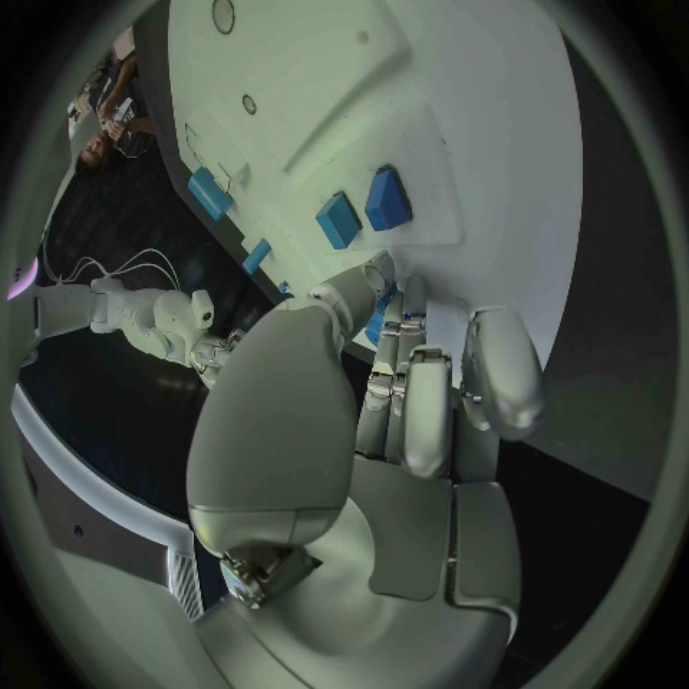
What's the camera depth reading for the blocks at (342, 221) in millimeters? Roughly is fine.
around 106 mm
